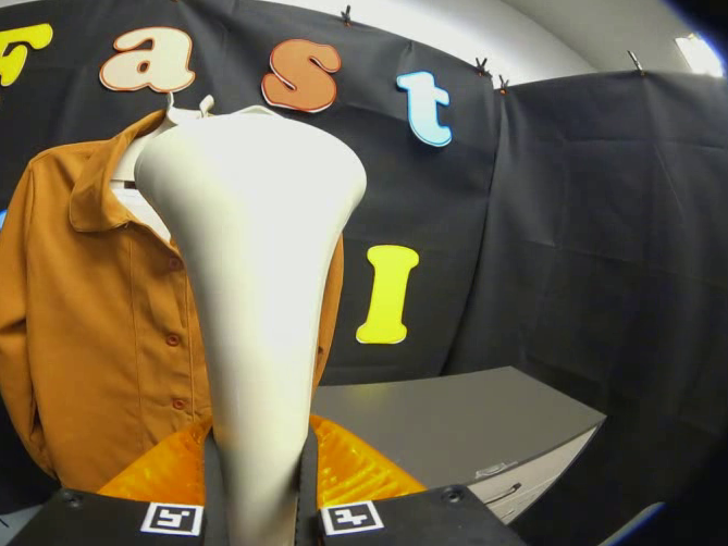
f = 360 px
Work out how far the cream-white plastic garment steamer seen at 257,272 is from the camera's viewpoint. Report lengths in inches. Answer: 4.0
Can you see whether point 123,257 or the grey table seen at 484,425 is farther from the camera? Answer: grey table seen at 484,425
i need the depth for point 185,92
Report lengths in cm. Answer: 64.9
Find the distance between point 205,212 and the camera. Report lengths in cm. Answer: 10.0
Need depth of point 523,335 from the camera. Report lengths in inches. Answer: 43.6
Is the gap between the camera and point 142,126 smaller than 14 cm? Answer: no
